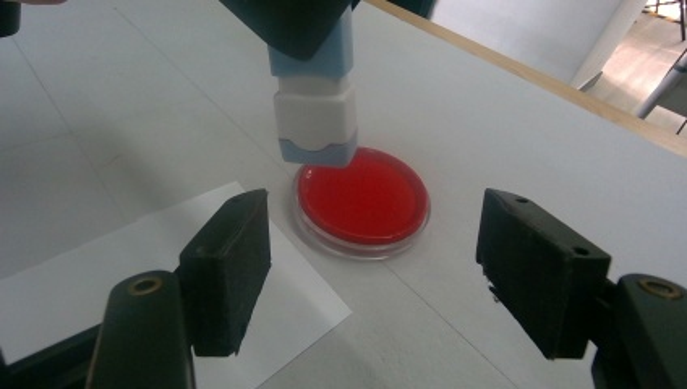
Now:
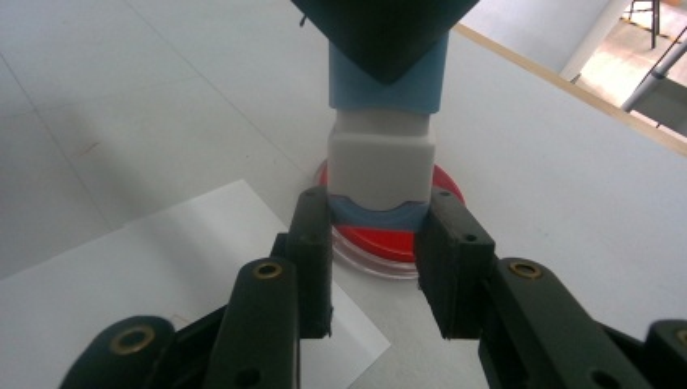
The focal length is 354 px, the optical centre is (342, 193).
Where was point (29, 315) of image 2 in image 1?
[67, 286]
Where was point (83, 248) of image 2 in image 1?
[106, 238]
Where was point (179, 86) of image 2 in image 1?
[186, 106]
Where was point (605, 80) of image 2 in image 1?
[630, 76]
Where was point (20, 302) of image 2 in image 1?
[60, 277]
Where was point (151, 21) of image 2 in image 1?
[165, 51]
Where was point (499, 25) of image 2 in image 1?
[511, 28]
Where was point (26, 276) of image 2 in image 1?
[64, 258]
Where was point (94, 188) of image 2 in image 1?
[116, 192]
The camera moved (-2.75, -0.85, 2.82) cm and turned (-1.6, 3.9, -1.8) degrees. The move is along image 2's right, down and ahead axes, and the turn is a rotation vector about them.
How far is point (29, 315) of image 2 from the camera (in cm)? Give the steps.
Match in image 1: (67, 286)
Lens distortion: small
Without the rotation = (67, 286) rotated by (1.6, -3.9, 1.8) degrees = (25, 271)
Shift in y = 271 - 315 = -44 px
Pixels from centre = 271 - 193 = 78 px
Depth = (focal length * move down - pixels from centre * move ahead) / shift = (354 * (-0.85) - 78 * 2.82) / (-44) = (-300.9 - 219.96) / (-44) = -520.86 / (-44) = 11.8 cm
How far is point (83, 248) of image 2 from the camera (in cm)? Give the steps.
Match in image 1: (106, 238)
Lens distortion: small
Without the rotation = (106, 238) rotated by (1.6, -3.9, 1.8) degrees = (69, 222)
Shift in y = 222 - 248 = -26 px
Pixels from centre = 222 - 193 = 29 px
Depth = (focal length * move down - pixels from centre * move ahead) / shift = (354 * (-0.85) - 29 * 2.82) / (-26) = (-300.9 - 81.78) / (-26) = -382.68 / (-26) = 14.7 cm
